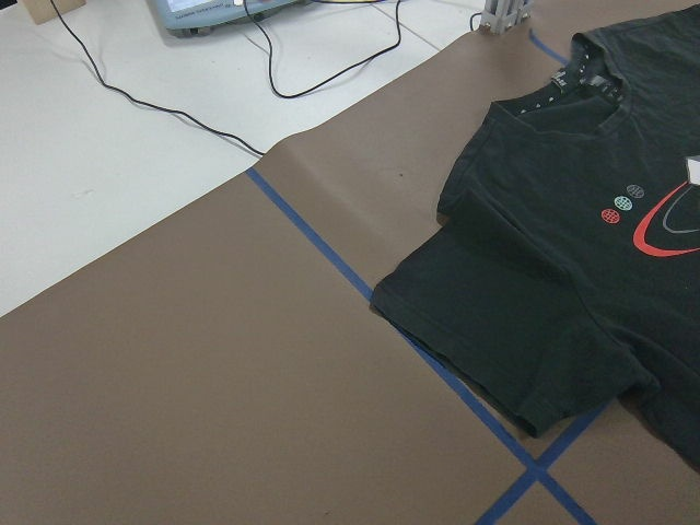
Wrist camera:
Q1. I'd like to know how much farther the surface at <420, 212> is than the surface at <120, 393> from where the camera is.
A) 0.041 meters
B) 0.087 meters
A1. B

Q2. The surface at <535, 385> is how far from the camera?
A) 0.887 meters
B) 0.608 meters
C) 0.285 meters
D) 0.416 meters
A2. D

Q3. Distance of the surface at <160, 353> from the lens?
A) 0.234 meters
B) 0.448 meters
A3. B

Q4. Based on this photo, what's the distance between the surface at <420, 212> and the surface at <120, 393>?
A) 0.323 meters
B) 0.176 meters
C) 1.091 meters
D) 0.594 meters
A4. A

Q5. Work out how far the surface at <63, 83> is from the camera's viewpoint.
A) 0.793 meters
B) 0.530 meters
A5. A

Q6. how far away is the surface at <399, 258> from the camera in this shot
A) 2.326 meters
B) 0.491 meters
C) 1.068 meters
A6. B

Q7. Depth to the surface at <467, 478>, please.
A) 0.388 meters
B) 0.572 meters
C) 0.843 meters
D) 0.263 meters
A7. A

